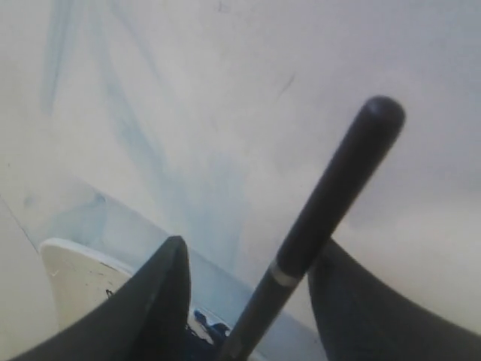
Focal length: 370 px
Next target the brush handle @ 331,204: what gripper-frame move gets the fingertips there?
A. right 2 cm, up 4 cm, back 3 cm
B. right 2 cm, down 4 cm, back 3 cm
A
